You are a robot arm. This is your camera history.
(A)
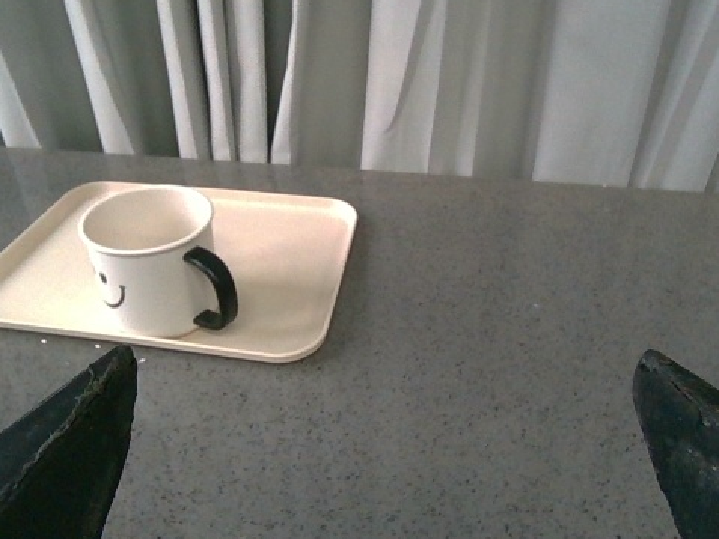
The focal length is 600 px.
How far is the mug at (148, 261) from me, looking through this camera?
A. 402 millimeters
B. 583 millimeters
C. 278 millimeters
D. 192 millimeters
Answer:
A
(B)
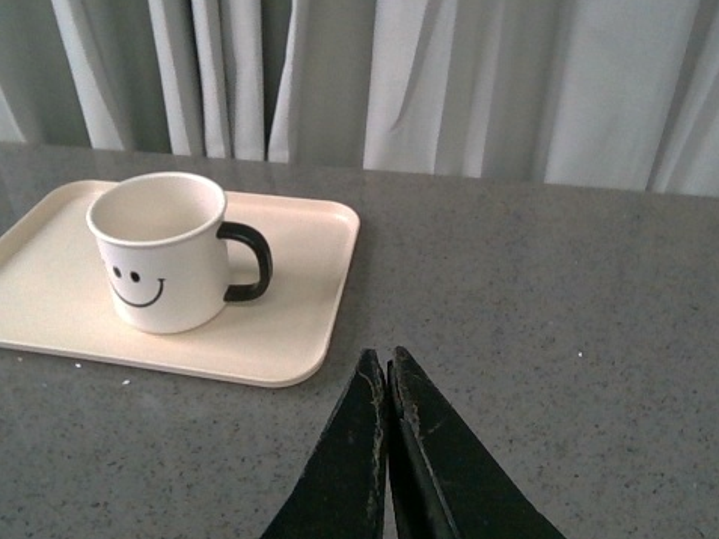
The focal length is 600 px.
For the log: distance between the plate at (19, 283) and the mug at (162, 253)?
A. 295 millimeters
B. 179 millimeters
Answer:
B
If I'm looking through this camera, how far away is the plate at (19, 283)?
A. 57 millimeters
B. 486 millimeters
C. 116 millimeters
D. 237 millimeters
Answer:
B
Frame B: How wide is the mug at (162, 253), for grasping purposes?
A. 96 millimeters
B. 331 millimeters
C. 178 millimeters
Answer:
A
